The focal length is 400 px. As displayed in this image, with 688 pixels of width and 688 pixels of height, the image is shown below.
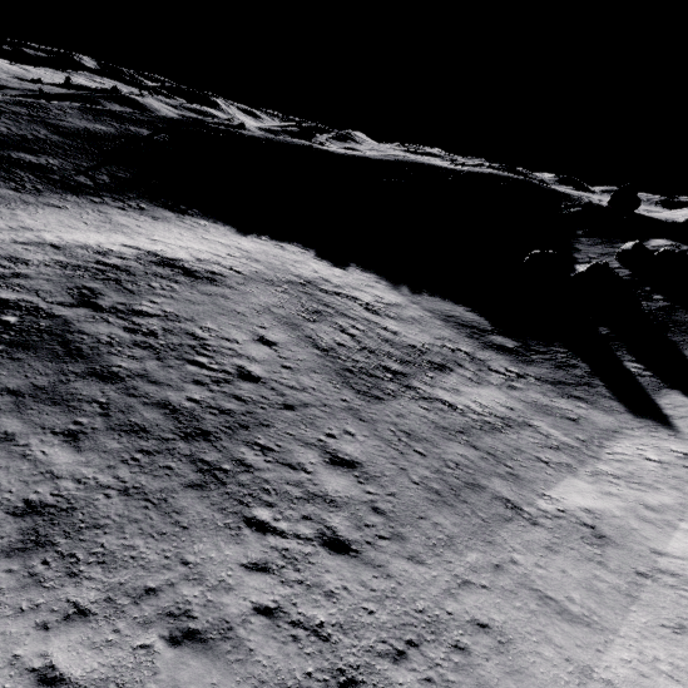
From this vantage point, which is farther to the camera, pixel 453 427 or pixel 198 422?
pixel 453 427

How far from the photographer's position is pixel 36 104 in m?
51.6

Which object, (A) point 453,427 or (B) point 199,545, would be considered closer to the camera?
(B) point 199,545

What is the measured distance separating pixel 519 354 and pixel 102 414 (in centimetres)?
2250

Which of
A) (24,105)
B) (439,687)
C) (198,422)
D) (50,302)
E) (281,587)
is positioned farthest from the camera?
(24,105)

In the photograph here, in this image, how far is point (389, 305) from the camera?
27.7 m

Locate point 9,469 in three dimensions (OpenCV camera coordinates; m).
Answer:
(-9.06, 3.40, 11.22)

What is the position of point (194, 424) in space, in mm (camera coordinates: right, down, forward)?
(-5123, 2771, 14060)

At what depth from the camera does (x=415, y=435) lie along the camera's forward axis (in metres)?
16.1

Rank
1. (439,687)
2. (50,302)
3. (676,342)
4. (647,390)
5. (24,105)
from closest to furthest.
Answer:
(439,687) → (50,302) → (647,390) → (676,342) → (24,105)

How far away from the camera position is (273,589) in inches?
388

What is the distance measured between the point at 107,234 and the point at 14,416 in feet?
64.2

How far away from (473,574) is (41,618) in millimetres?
10252

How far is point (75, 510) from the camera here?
1062 centimetres

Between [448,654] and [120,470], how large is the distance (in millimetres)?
9906

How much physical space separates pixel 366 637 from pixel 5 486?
9.91 meters

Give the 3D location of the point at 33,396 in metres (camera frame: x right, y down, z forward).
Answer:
(-10.24, 1.74, 13.60)

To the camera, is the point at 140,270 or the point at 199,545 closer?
the point at 199,545

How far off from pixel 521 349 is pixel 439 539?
56.2 ft

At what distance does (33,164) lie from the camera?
3683 cm

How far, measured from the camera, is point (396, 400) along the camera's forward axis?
1791 centimetres

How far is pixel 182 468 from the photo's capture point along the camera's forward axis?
12441 mm

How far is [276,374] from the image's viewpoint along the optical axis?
689 inches
